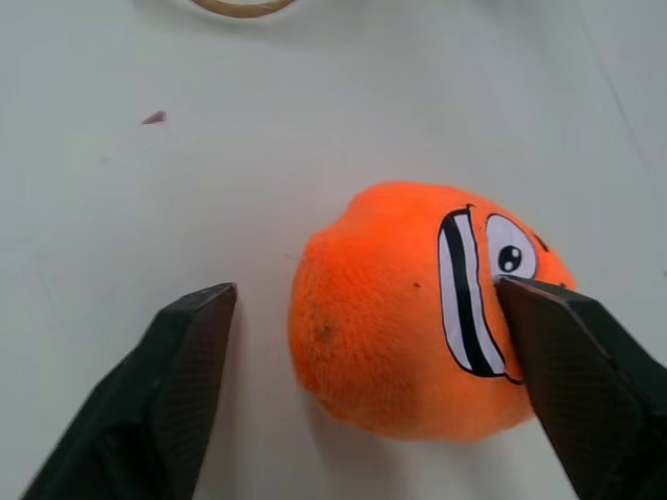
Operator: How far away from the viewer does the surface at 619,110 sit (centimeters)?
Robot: Approx. 19.2 centimeters.
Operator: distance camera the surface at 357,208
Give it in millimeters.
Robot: Approx. 102 millimeters.
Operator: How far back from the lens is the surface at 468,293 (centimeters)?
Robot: Approx. 9.3 centimeters.
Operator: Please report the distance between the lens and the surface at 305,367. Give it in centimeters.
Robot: Approx. 8.8 centimeters.
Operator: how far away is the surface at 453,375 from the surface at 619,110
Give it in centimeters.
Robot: Approx. 18.1 centimeters.
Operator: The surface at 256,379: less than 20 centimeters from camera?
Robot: Yes.
